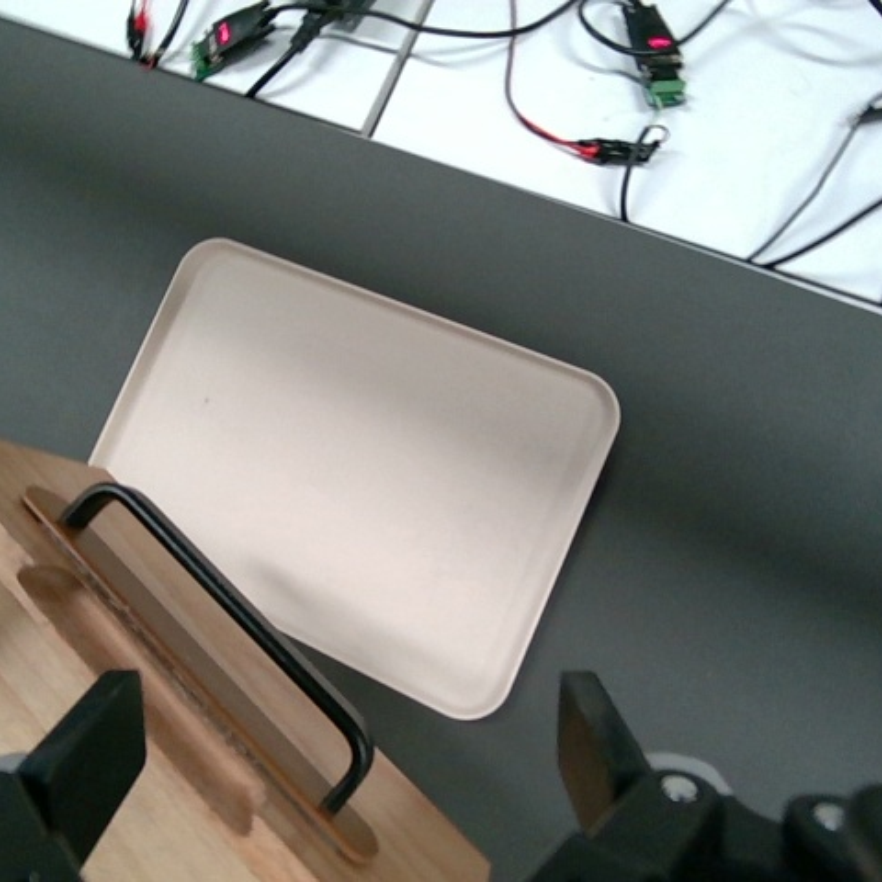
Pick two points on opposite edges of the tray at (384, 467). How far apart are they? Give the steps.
Real size ≈ 38.4 cm
Edges: (128, 382), (561, 561)
Apparent size = sqrt((561 - 128)^2 + (561 - 382)^2) = 469 px
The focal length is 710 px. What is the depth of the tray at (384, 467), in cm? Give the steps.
Distance = focal length * real size / apparent size = 710 * 38.4 / 469 = 58.1 cm
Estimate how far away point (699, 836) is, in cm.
8.5
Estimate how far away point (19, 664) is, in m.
0.356
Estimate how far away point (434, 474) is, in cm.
54.5
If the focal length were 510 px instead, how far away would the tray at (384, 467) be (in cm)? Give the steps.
Distance = focal length * real size / apparent size = 510 * 38.4 / 469 = 41.8 cm
